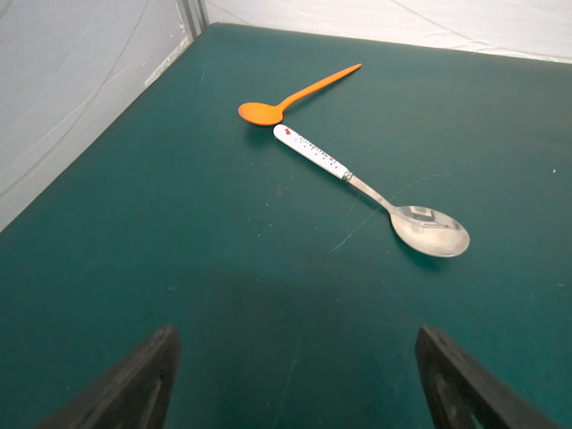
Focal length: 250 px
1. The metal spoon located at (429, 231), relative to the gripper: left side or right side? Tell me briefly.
Measured against the claw, the metal spoon located at (429, 231) lies right.
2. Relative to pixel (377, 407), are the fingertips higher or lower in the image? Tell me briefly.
The fingertips are higher in the image.
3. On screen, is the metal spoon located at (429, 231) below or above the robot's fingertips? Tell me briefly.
In the picture, the metal spoon located at (429, 231) is above the robot's fingertips.
